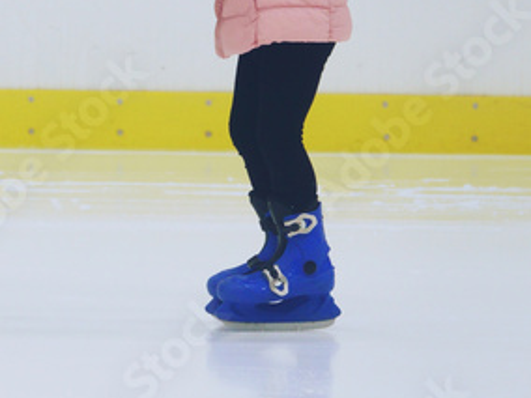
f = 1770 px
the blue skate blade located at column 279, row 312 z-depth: 310 centimeters
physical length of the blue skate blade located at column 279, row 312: 23 centimeters
